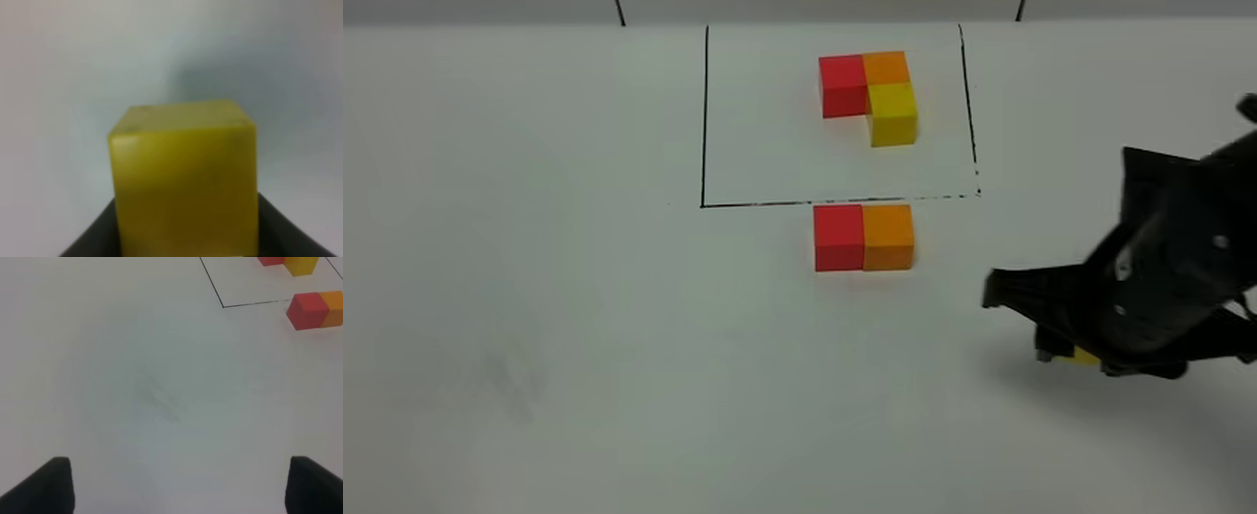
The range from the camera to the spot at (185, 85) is 187 millimetres.
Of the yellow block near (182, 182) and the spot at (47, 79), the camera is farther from the spot at (47, 79).
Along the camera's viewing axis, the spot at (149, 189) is 87 millimetres out.
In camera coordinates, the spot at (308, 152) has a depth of 188 millimetres.
